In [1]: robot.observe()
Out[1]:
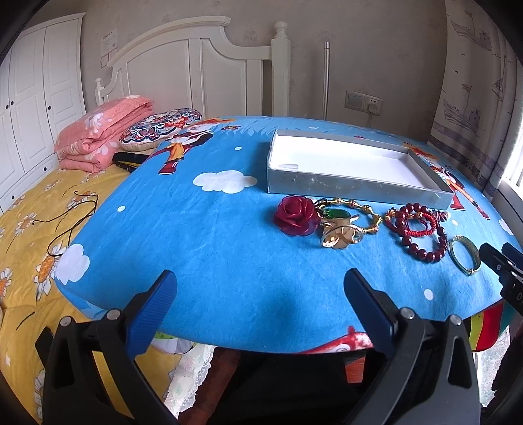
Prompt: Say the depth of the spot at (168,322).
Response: 12.4cm.

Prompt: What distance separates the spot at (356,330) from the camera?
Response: 11.6cm.

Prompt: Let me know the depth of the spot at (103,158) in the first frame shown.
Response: 72.6cm.

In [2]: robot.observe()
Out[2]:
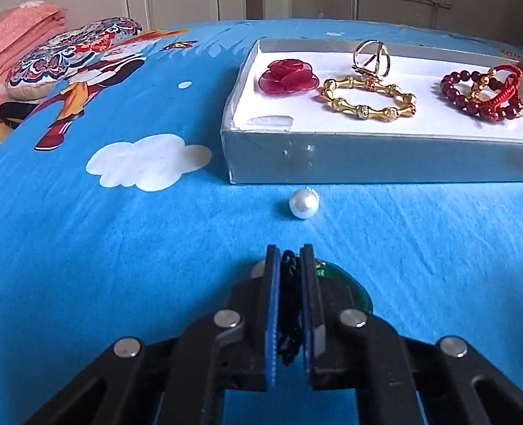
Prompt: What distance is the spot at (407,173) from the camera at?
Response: 15.9cm.

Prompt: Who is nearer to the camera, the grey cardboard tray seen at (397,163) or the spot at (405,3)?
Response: The grey cardboard tray seen at (397,163).

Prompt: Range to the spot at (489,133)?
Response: 19.3cm.

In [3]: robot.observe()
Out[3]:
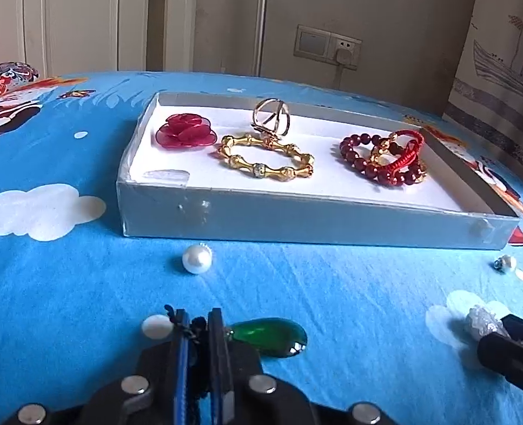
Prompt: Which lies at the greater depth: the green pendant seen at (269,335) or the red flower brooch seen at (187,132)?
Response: The red flower brooch.

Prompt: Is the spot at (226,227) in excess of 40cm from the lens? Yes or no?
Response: No.

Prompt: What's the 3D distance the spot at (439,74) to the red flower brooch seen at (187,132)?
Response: 87.6cm.

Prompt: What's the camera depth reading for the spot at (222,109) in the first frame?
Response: 91.2cm.

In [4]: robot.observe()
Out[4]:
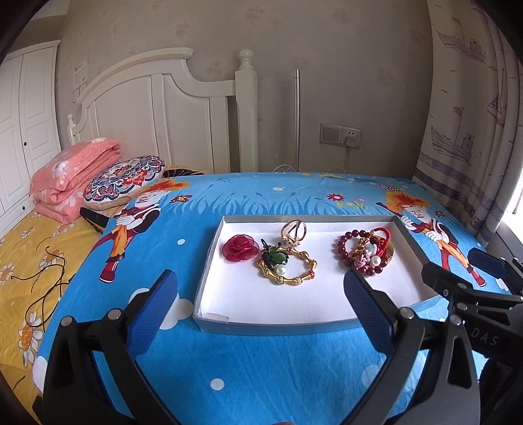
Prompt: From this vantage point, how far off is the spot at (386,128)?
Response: 67.2cm.

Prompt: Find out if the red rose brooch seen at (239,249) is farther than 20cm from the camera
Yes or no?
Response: Yes.

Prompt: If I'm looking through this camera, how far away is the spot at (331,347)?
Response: 15.9cm.

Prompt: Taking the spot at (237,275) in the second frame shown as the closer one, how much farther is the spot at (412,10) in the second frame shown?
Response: 52.6cm.

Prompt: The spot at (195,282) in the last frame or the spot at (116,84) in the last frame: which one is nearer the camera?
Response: The spot at (195,282) in the last frame.

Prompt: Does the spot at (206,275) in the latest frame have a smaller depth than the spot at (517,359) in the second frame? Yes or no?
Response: No.

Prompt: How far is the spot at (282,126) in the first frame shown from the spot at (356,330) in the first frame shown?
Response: 46.8cm.

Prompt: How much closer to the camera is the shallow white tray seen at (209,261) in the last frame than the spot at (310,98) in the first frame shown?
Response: 57.3cm.

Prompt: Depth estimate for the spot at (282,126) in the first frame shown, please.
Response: 47.2cm.

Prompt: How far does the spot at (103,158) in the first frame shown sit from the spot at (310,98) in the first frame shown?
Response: 102.6cm.

